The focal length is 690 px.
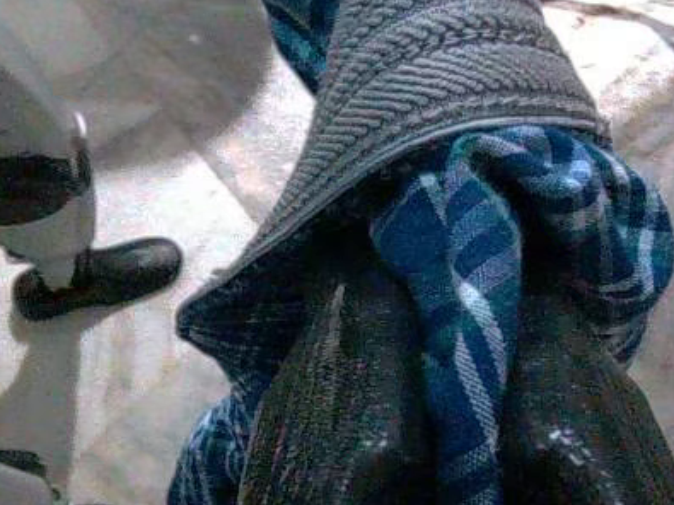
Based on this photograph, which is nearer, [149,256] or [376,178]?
[376,178]

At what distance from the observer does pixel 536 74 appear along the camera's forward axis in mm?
84

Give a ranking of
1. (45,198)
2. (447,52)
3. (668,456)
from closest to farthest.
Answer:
(668,456) → (447,52) → (45,198)

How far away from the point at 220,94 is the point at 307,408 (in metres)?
0.954

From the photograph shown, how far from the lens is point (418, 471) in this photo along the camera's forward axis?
59 millimetres

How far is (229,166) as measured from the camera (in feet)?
3.055

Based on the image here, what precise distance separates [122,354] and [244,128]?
1.106 feet

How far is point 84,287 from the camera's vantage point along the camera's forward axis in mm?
810

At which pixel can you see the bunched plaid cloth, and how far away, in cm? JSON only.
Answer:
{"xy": [466, 251], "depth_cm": 6.7}

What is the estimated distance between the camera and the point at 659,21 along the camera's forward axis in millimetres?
1105

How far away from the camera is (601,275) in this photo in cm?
8.0

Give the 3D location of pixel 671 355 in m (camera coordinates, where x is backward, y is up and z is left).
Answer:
(-0.884, -0.134, -0.435)

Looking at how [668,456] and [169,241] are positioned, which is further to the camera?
[169,241]

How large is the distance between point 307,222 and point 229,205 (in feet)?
2.740

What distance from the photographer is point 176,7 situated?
1.024 m

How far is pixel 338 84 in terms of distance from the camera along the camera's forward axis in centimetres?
9.5

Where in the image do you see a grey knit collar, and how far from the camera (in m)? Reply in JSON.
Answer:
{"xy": [449, 46], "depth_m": 0.086}

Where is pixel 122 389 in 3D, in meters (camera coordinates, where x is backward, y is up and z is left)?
(-0.811, -0.155, 0.243)
